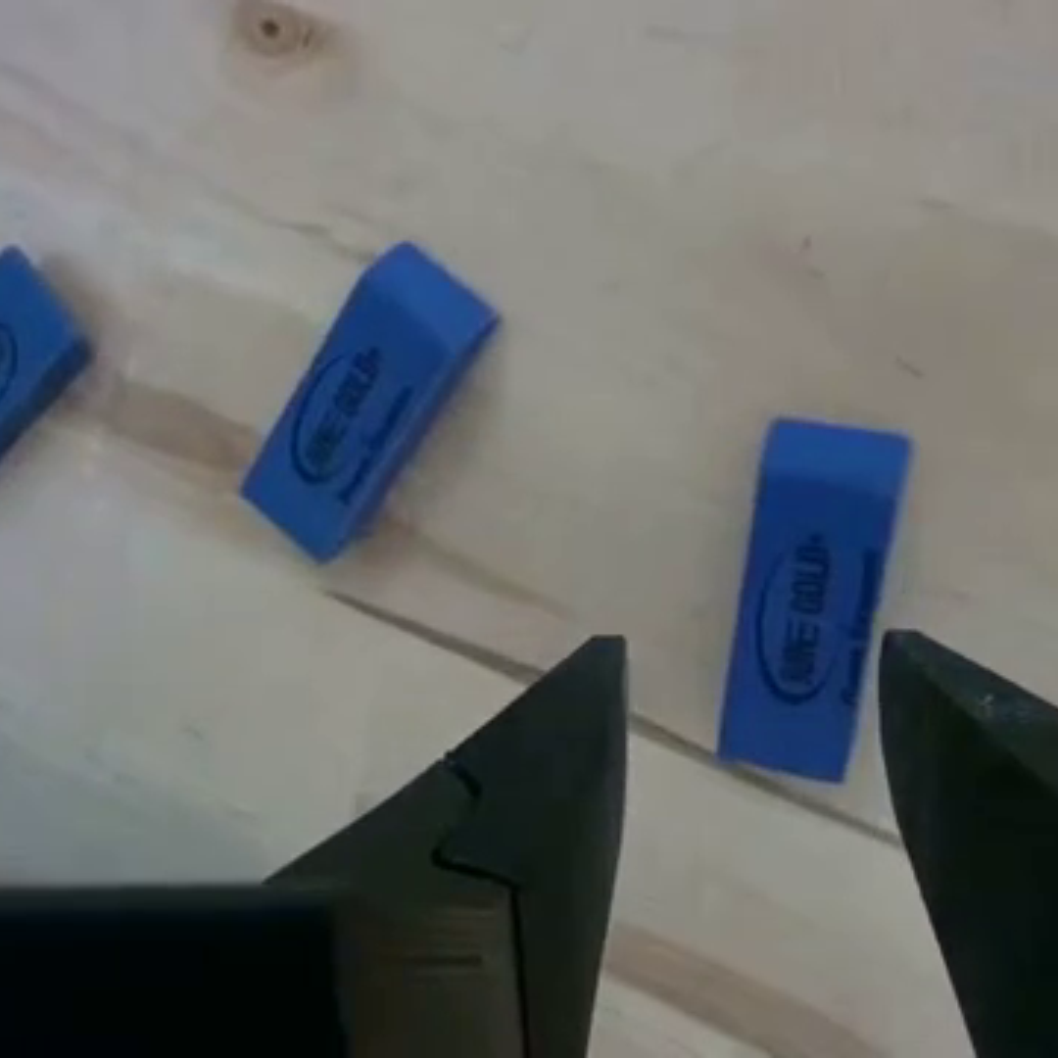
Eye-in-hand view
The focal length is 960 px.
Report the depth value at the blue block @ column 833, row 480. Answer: approximately 128 mm
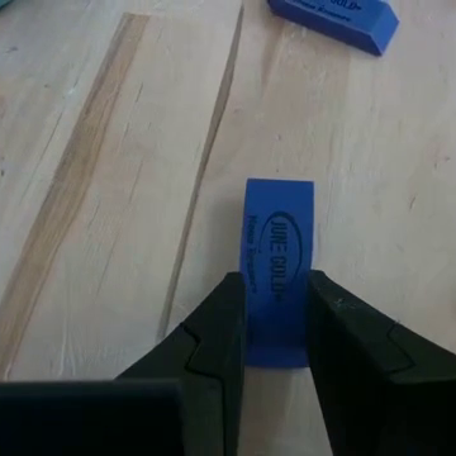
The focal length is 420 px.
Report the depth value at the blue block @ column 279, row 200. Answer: approximately 105 mm
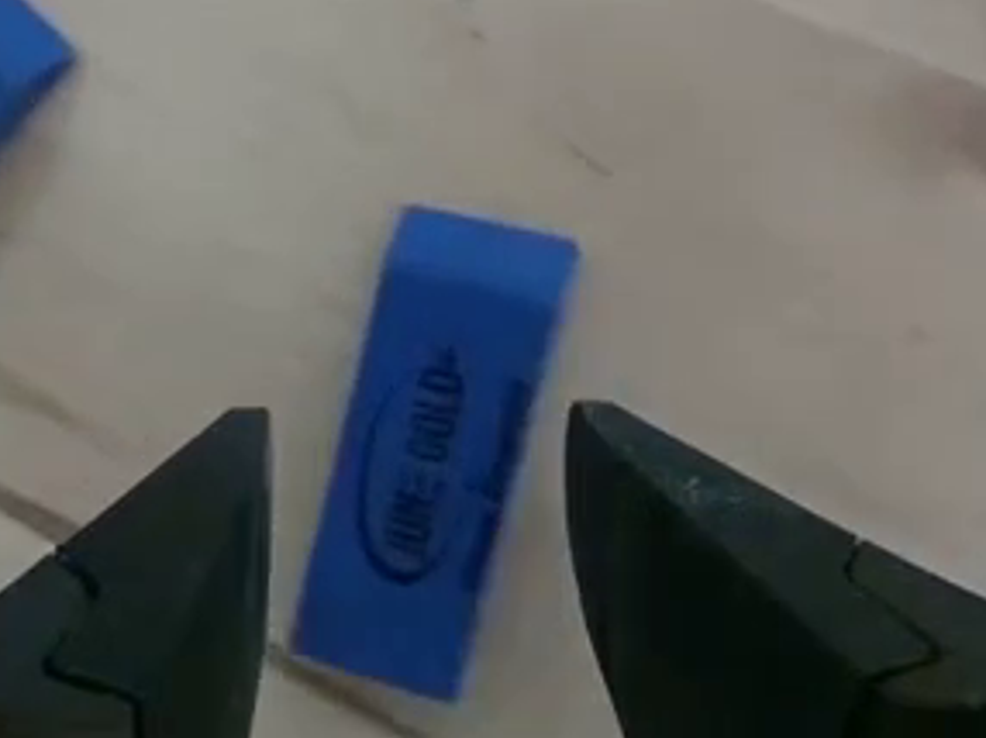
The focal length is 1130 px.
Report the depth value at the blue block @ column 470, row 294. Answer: approximately 116 mm
